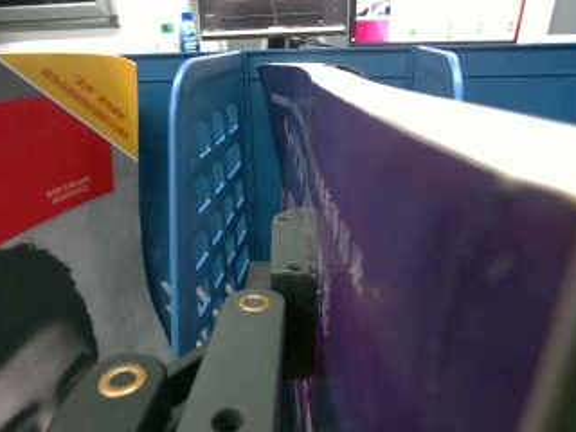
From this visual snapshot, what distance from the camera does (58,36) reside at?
128.1cm

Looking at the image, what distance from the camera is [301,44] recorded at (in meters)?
1.61

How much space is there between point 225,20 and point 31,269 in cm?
163.4

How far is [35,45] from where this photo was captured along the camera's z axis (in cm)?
130.5

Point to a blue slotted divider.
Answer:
(206, 197)

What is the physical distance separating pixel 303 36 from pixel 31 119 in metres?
1.59

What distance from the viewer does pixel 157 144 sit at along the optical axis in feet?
0.69

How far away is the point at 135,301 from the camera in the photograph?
8.70 inches

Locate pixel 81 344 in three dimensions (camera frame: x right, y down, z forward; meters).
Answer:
(-0.096, 0.060, 0.181)

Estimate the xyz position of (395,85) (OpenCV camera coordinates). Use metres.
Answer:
(0.050, -0.061, 0.182)

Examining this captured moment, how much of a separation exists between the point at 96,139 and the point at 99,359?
10.7 cm

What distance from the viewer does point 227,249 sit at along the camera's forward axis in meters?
0.18

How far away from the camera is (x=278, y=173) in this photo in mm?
204

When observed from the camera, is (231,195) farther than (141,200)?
No

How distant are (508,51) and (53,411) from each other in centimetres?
25.4

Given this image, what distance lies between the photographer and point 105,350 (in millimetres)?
196

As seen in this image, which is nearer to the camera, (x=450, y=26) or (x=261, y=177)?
(x=261, y=177)

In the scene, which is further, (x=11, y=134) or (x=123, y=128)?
(x=123, y=128)
